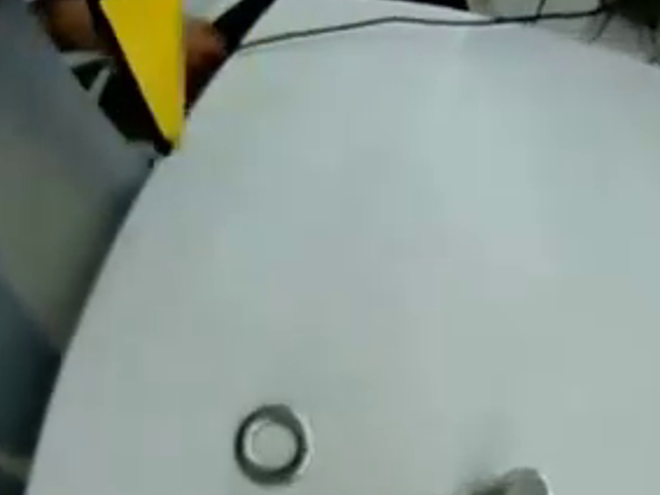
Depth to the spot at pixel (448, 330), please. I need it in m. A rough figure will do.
0.23 m

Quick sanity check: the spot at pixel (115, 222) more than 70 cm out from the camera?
No

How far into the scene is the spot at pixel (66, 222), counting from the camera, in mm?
270 mm

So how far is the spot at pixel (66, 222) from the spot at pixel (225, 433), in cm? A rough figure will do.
16 cm

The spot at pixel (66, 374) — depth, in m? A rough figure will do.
0.23 m

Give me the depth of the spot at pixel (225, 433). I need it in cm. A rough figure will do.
21 cm

